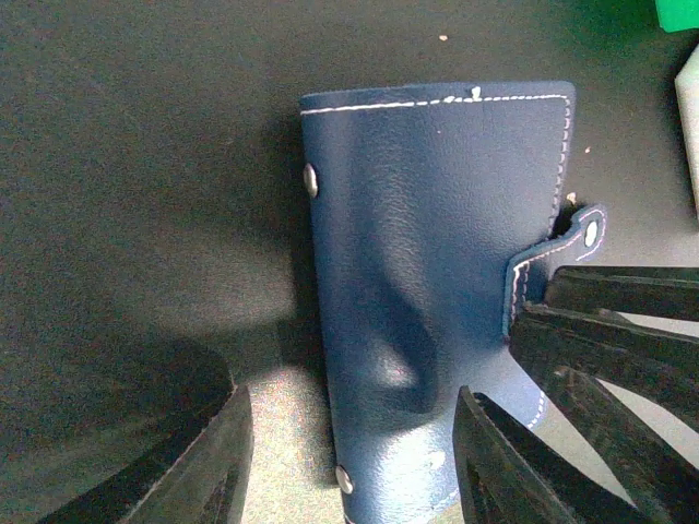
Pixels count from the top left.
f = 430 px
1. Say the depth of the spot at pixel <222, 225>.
3.4 inches
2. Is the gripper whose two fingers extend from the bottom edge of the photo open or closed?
The gripper is open.
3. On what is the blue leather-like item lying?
On a dark grey surface
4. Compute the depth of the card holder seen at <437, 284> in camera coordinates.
3.8 inches
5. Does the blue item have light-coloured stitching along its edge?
Yes, it does
